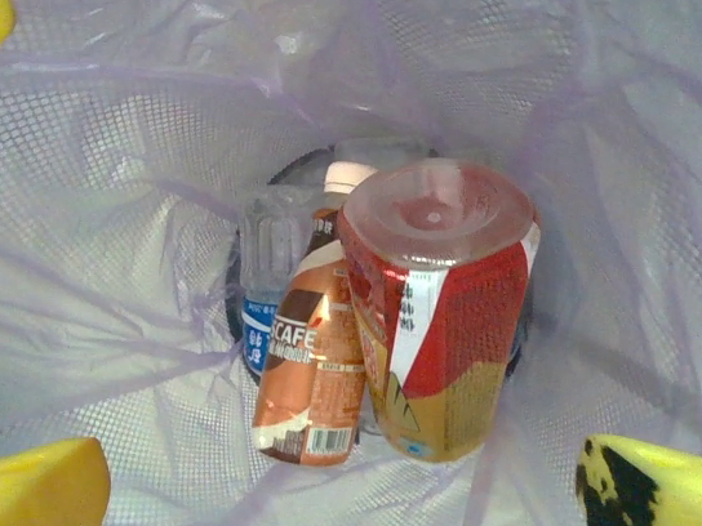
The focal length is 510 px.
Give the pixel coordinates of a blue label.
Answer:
[257, 328]

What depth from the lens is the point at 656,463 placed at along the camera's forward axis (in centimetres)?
7.8

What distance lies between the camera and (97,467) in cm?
8.8

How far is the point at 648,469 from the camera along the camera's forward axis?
7.5cm

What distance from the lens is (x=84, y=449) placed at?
84mm

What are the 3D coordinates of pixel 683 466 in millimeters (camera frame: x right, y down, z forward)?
(50, 31, 77)

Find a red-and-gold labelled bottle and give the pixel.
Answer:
(441, 322)

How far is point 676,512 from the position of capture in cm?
6.8

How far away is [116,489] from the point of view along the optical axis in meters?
0.203

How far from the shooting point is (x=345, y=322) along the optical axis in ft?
0.803

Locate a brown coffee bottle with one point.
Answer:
[306, 380]

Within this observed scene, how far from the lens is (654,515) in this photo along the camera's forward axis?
7.2cm
